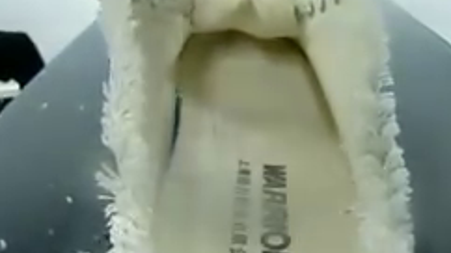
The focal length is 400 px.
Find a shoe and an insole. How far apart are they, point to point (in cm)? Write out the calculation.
Shoe: at (259, 183), depth ≈ 13.8 cm
Insole: at (254, 229), depth ≈ 11.9 cm
Gap in the image plane ≈ 1.3 cm
Depth gap = 13.8 − 11.9 = 1.9 cm
Distance = √(gap in the image plane² + depth gap²) = √(1.3² + 1.9²) = 2.3 cm
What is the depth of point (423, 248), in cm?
14.2
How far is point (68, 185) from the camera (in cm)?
16.6
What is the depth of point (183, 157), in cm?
14.3
